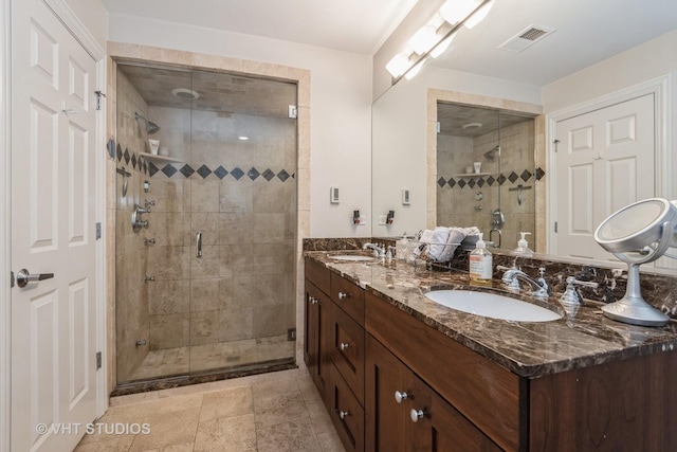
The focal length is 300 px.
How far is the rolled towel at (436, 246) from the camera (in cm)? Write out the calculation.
Endpoints: (443, 226), (434, 260)
Actual span: about 17.1 cm
Span in pixels = sqrt((443 - 434)^2 + (260 - 226)^2) = 35 px
Depth = focal length * actual span / span in pixels = 300 * 17.1 / 35 = 146.6 cm
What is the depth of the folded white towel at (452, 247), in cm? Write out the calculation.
Endpoints: (458, 229), (445, 262)
Actual span: about 17.5 cm
Span in pixels = sqrt((458 - 445)^2 + (262 - 229)^2) = 35 px
Depth = focal length * actual span / span in pixels = 300 * 17.5 / 35 = 150.0 cm
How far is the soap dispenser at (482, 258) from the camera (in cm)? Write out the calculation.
Endpoints: (480, 233), (480, 283)
Actual span: about 19.5 cm
Span in pixels = 283 - 233 = 50 px
Depth = focal length * actual span / span in pixels = 300 * 19.5 / 50 = 117.0 cm
